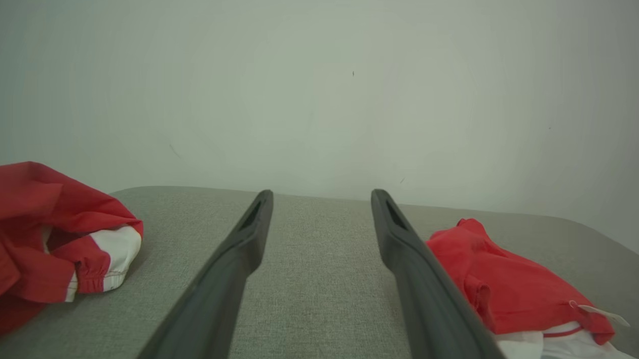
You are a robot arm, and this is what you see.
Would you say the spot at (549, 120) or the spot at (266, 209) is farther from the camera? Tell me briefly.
It's the spot at (549, 120).
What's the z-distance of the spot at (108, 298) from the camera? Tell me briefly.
That's 0.209 metres.
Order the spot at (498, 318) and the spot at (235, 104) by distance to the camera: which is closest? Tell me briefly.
The spot at (498, 318) is closer.
